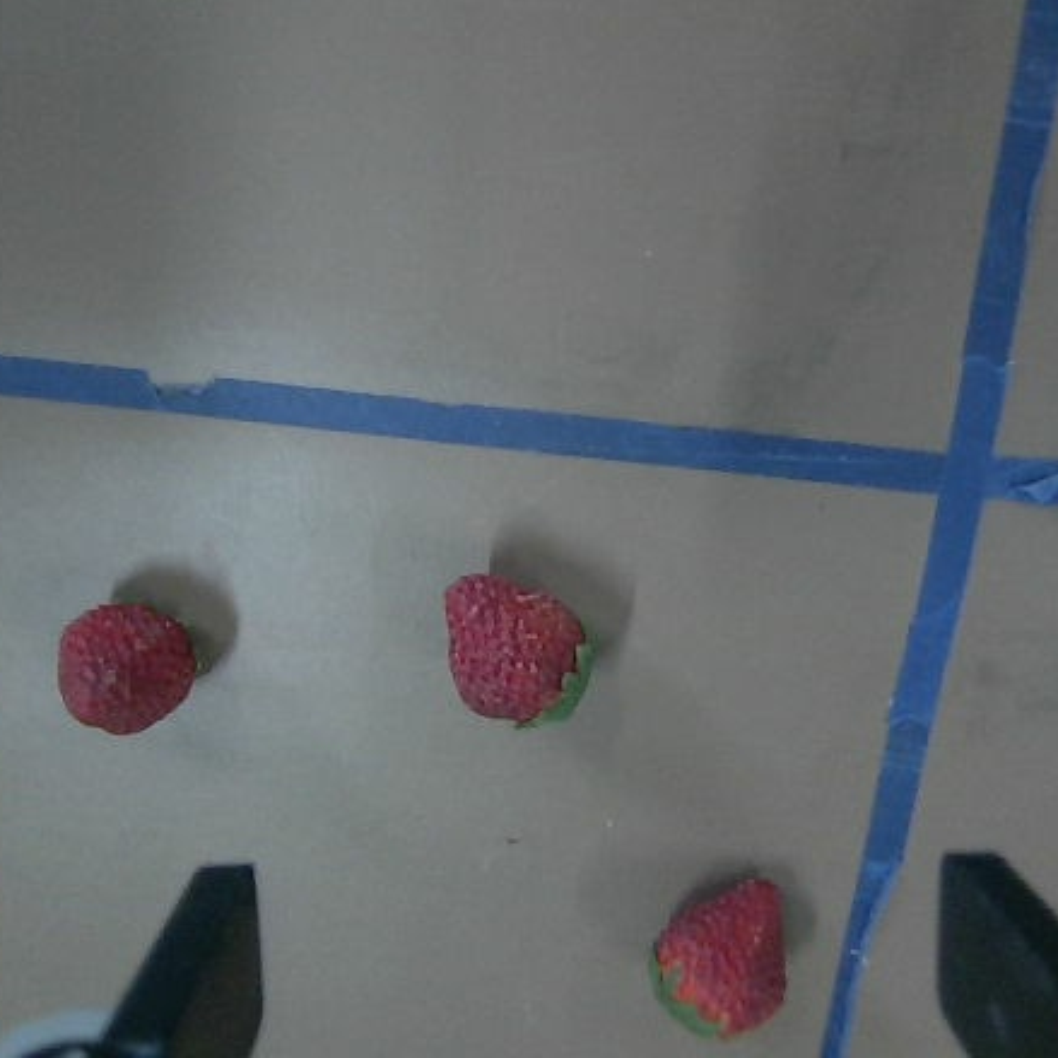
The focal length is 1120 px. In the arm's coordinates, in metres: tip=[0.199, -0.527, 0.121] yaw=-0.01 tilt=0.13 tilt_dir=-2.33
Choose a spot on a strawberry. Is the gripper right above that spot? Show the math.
Strawberry: pixel (516, 642)
Spot straight below the gripper: (603, 630)
Gap right in the picture ≈ -0.018 m
Gap up in the picture ≈ 0.007 m
Picture right, in the arm's axes = (cos(yaw), sin(yaw)) = (cos(-0.01), sin(-0.01)) = (1.000, -0.010)
Picture up, in the arm's axes = (-sin(yaw), cos(yaw)) = (0.010, 1.000)
Move = gap right · picture right + gap up · picture up = -0.018 · (1.000, -0.010) + 0.007 · (0.010, 1.000) = (-0.018, 0.007) m
New position = tip + move = (0.199, -0.527) + (-0.018, 0.007) = (0.181, -0.520) m
Distance to move = √((-0.018)² + 0.007²) = 0.019 m
Lined up (within 0.02 m)? 0.019 < 0.02, so yes
